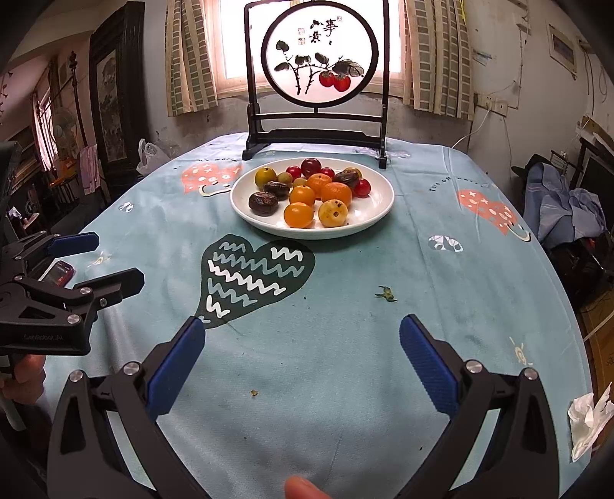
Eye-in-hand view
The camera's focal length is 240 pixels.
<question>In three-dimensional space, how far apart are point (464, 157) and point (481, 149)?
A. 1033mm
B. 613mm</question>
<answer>B</answer>
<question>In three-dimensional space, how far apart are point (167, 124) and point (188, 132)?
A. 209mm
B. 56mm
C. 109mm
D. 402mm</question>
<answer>A</answer>
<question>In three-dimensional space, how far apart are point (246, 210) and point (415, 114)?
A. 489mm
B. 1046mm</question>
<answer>B</answer>
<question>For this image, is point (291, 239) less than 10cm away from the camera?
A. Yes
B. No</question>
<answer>B</answer>
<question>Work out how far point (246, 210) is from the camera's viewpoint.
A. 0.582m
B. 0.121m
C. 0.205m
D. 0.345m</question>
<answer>D</answer>
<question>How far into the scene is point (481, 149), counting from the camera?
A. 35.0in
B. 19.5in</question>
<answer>A</answer>
